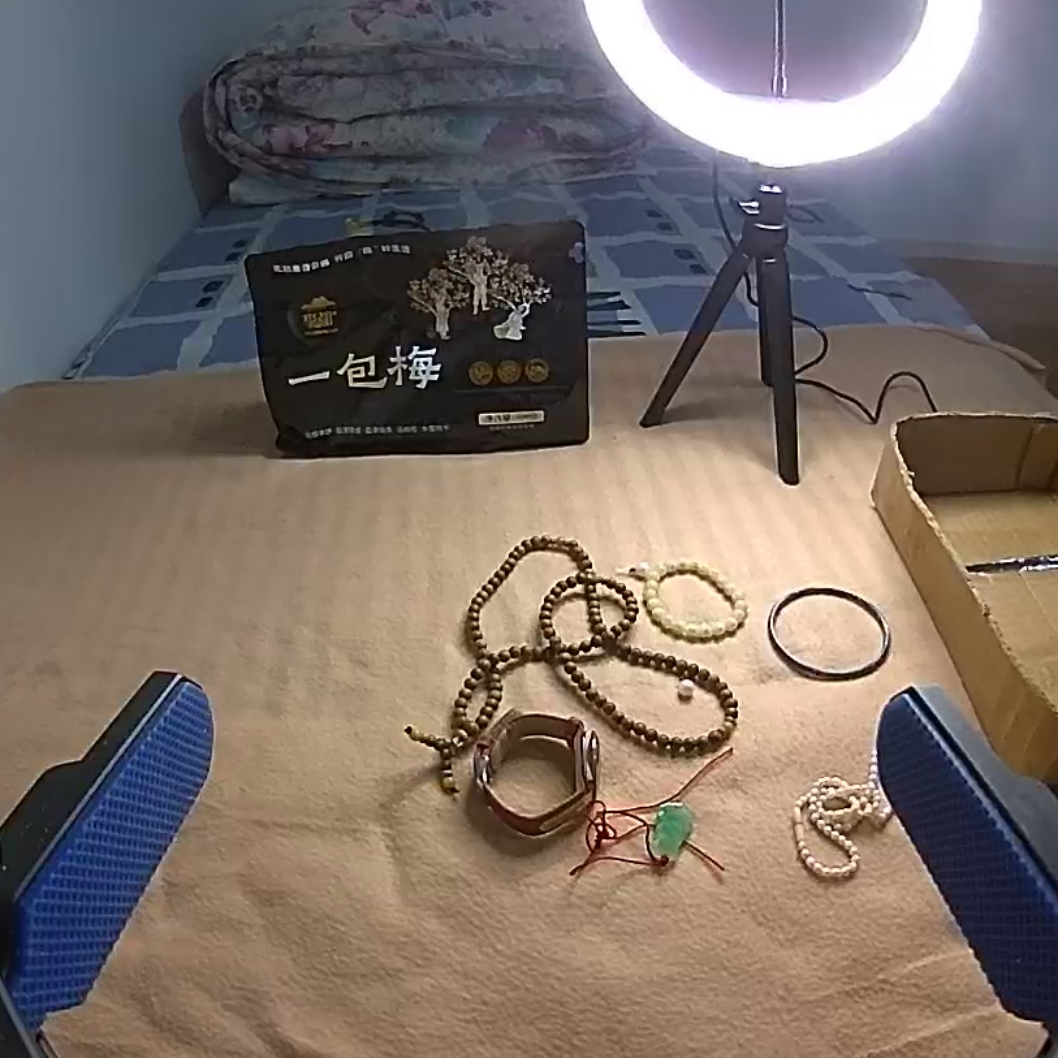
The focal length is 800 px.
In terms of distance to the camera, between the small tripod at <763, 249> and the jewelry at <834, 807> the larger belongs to the small tripod.
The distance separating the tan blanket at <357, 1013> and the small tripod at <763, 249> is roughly 20.0 in.
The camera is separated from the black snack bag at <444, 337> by 22.2 in.
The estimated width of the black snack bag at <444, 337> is 6.2 in.
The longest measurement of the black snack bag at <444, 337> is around 9.3 in.
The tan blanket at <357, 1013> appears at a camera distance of 10.2 in.
